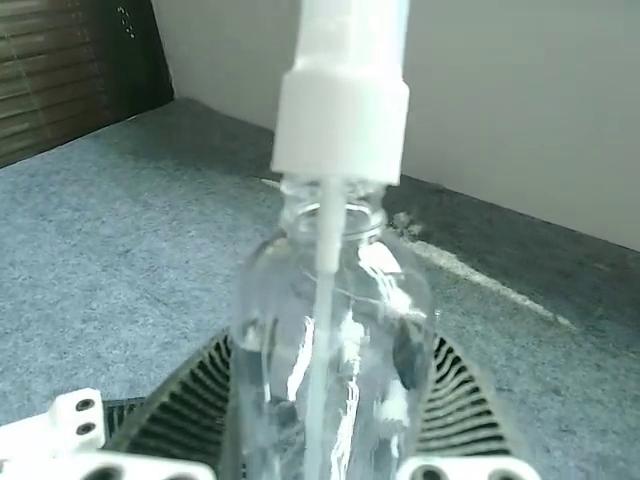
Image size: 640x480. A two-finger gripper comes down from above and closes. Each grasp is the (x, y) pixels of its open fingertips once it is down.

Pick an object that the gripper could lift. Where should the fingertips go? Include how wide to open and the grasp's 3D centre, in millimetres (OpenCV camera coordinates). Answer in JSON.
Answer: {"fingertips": [[367, 224], [446, 235]], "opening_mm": 75, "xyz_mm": [72, -11, 434]}

